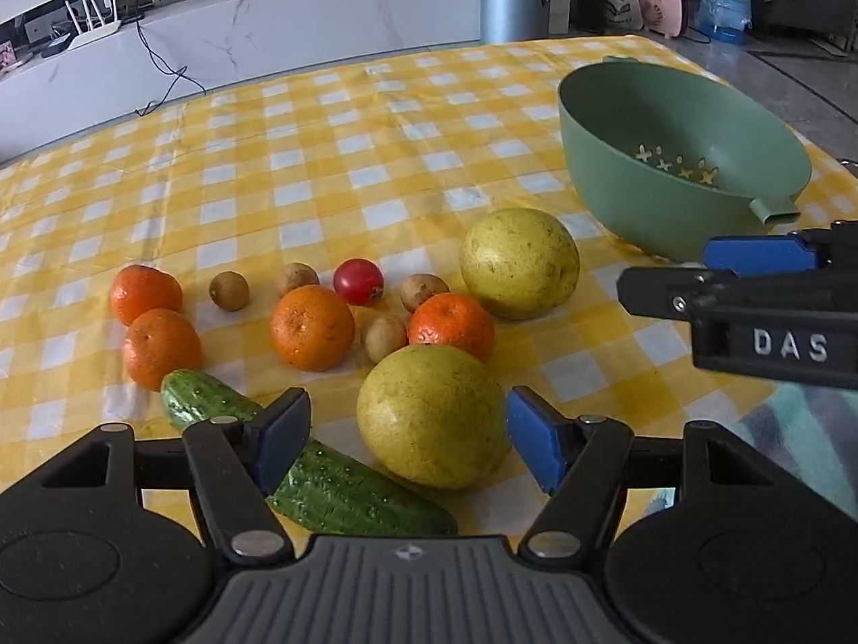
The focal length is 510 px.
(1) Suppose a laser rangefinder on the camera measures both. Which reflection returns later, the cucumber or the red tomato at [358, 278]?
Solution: the red tomato
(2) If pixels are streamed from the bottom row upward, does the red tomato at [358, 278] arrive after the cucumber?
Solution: yes
